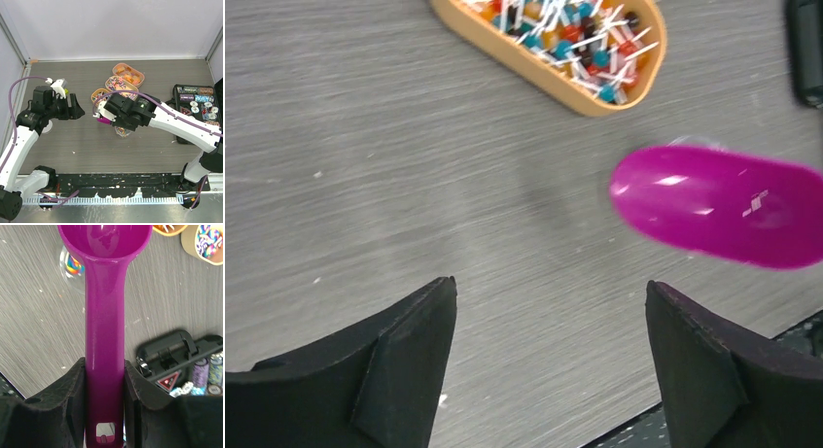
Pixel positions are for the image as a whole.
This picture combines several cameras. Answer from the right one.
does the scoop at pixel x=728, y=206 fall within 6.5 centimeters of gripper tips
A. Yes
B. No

B.

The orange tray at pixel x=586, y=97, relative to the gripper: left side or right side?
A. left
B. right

B.

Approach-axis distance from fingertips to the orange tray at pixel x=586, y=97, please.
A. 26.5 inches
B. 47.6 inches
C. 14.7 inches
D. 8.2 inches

D.

